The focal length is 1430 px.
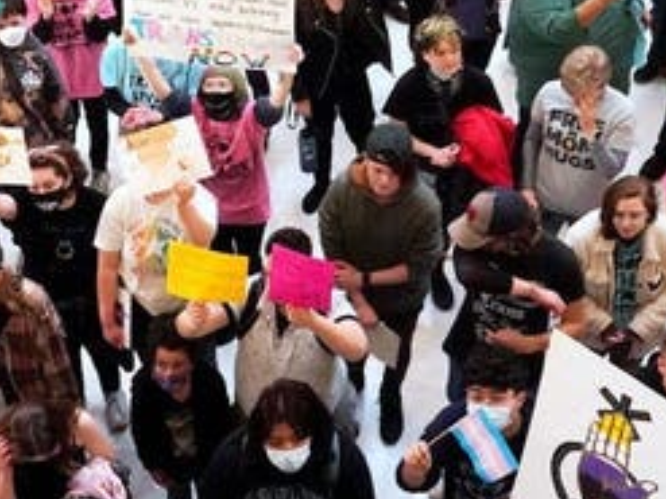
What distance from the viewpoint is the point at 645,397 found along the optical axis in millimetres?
3835

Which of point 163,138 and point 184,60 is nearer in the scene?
point 163,138

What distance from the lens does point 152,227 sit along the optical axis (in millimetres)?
5518

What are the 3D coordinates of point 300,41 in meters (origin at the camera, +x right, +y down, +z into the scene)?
(-0.16, -1.03, 7.08)

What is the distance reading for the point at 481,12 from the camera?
7472 millimetres

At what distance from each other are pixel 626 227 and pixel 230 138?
1817 mm

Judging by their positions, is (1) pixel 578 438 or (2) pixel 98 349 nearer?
(1) pixel 578 438

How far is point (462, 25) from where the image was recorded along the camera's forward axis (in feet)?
24.7

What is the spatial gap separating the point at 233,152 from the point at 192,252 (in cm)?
135

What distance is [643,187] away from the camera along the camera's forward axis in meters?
5.28

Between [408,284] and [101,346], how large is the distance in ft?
4.40

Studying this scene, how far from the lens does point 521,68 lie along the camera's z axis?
704 cm

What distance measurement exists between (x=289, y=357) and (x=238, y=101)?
1533 millimetres

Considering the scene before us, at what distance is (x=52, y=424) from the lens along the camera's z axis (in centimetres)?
469

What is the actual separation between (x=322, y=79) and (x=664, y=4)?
1767mm

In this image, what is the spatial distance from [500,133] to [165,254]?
5.70 ft

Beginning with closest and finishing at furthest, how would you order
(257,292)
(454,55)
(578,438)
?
1. (578,438)
2. (257,292)
3. (454,55)

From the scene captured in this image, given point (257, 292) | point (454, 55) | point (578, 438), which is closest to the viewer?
point (578, 438)

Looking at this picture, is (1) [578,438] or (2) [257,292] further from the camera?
(2) [257,292]

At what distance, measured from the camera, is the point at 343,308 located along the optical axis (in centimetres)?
522

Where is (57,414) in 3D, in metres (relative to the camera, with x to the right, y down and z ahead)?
(-0.89, 0.53, 4.75)

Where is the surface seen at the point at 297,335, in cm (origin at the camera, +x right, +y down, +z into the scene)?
(-12, 31, 509)

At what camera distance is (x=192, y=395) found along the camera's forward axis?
5073 millimetres
